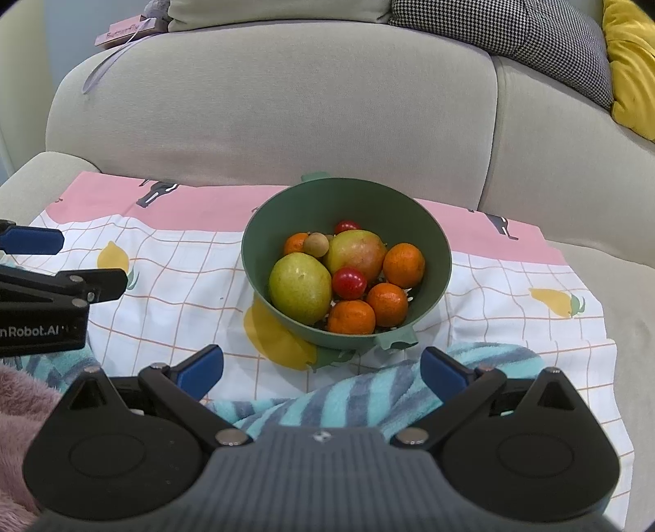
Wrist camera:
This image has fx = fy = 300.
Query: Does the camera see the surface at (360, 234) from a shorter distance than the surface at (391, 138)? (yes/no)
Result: yes
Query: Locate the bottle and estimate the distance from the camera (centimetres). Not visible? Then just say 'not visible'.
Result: not visible
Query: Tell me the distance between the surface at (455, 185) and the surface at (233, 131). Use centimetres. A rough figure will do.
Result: 37 centimeters
